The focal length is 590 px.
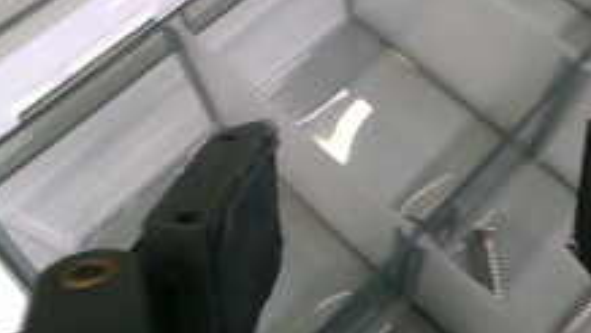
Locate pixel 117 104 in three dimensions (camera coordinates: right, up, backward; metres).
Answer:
(-0.037, 0.013, -0.134)

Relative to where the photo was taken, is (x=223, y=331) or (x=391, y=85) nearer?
(x=223, y=331)

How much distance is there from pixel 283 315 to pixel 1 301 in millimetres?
64

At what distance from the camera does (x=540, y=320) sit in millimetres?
125

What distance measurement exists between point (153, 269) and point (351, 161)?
0.273 feet

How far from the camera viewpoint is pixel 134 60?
119 mm

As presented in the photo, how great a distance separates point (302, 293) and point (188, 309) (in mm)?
68

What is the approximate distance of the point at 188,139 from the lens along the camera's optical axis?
6.07 inches

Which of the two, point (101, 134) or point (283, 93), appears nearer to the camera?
point (101, 134)

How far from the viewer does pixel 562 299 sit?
0.126 m

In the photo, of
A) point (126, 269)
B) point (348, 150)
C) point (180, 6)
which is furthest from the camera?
point (348, 150)

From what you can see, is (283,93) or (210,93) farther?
(283,93)

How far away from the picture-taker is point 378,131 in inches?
5.88

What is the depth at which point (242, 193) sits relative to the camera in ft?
0.255

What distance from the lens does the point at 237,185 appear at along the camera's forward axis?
79 mm

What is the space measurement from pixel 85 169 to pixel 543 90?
10.2cm

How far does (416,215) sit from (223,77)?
5.6 cm

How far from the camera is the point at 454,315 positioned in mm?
111

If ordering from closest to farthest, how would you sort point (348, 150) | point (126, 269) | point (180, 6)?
point (126, 269) < point (180, 6) < point (348, 150)

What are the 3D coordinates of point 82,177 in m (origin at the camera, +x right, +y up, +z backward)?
(-0.046, -0.002, -0.140)

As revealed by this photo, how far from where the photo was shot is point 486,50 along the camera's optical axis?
127 mm

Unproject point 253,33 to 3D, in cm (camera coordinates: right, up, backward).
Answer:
(-1.1, 3.6, -16.3)

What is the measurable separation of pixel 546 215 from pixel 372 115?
0.165ft
